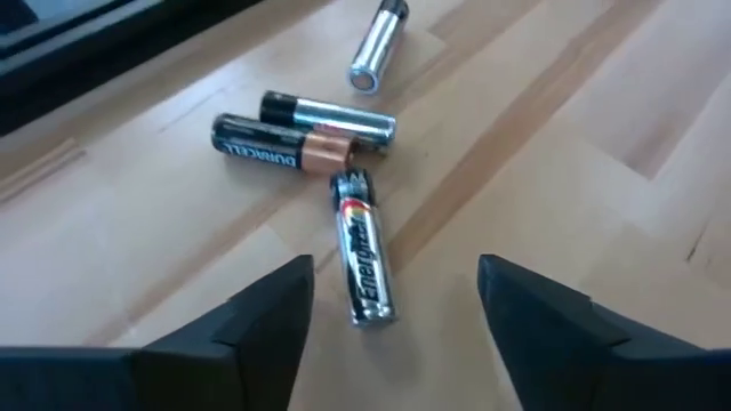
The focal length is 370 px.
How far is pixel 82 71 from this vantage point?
0.466 feet

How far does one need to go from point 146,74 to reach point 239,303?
125mm

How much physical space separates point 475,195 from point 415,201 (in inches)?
0.85

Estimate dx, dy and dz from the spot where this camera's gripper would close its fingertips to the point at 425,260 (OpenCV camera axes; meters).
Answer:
(0.008, -0.003, 0.007)

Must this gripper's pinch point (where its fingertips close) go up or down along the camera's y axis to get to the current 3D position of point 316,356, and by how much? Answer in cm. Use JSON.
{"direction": "down", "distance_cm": 2.2}

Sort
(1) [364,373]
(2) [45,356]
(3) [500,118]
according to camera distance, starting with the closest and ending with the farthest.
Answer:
(2) [45,356] < (1) [364,373] < (3) [500,118]

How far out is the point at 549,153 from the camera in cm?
13.9

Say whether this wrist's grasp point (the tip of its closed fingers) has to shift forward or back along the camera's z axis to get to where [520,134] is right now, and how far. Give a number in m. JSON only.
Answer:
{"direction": "forward", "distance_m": 0.033}

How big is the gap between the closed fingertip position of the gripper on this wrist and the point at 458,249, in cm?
2.2

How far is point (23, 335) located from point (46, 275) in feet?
0.06

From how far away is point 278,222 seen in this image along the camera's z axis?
121mm

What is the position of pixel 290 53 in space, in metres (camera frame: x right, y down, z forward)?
(-0.033, -0.067, 0.160)

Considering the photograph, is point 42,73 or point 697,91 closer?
point 42,73

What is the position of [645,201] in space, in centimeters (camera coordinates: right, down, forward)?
(9.9, -0.3, 13.0)

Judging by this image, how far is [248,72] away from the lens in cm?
15.3

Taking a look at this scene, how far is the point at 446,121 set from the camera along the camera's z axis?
0.14 m

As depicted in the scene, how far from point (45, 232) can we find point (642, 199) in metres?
0.20

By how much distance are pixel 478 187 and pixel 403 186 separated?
1.03 inches

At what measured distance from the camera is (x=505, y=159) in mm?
137

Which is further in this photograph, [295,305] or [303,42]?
[303,42]

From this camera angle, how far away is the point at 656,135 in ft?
0.47

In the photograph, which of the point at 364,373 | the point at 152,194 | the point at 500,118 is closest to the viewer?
the point at 364,373

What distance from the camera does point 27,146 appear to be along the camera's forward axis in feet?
0.43

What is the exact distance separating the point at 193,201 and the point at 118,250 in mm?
27

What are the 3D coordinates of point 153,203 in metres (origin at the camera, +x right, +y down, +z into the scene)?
(-0.071, -0.002, 0.123)

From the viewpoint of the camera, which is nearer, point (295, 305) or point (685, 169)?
point (295, 305)

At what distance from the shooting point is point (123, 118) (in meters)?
0.14
